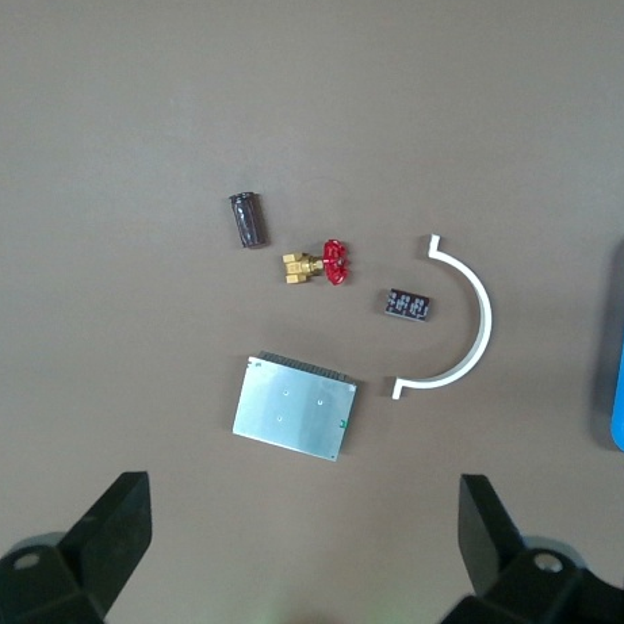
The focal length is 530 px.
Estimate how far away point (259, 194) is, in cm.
62.2
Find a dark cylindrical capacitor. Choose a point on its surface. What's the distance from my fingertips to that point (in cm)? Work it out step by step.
Where the fingertips would meet: at (304, 503), depth ≈ 16.4 cm
Dark cylindrical capacitor: at (248, 219), depth ≈ 60.2 cm
Ahead = object depth - fingertip depth = 60.2 - 16.4 = 43.8 cm
Right of the fingertips ≈ -9.2 cm
Down from the fingertips ≈ -15.9 cm
Distance = sqrt(ahead^2 + right^2 + down^2) = sqrt(43.8^2 + (-9.2)^2 + (-15.9)^2) = 47.5 cm
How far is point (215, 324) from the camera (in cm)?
64.9
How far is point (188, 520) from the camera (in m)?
0.689
